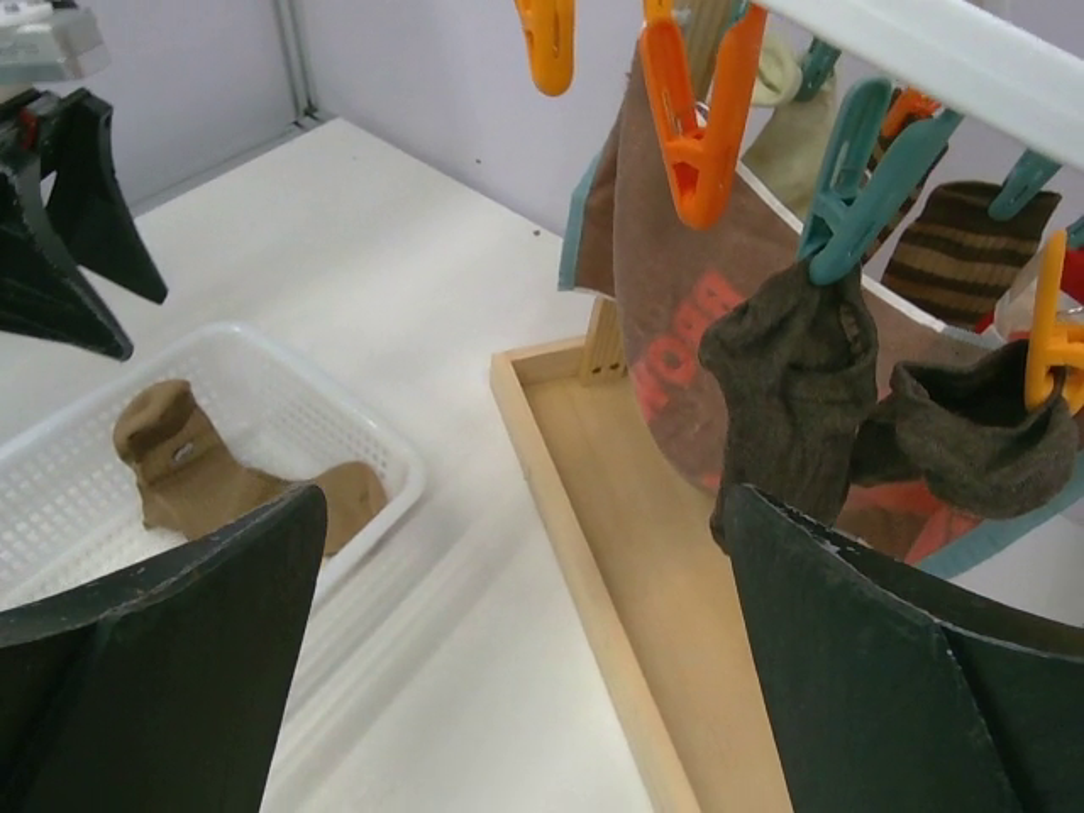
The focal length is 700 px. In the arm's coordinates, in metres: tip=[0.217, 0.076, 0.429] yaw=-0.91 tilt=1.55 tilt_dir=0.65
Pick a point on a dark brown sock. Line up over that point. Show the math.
Dark brown sock: at (954, 427)
Spot straight below the gripper: (460, 770)
Gap right in the image: about 0.121 m
Gap up in the image: about 0.027 m
Image right, in the arm's axes = (cos(yaw), sin(yaw)) = (cos(-0.91), sin(-0.91)) = (0.614, -0.790)
Image up, in the arm's axes = (-sin(yaw), cos(yaw)) = (0.790, 0.614)
Move = gap right * image right + gap up * image up = 0.121 * (0.614, -0.790) + 0.027 * (0.790, 0.614) = (0.096, -0.079) m
Goal = tip + move = (0.217, 0.076) + (0.096, -0.079) = (0.313, -0.003) m
Length of the move = sqrt(0.096^2 + (-0.079)^2) = 0.124 m
Lined up already (within 0.02 m)? 0.124 >= 0.02, so no
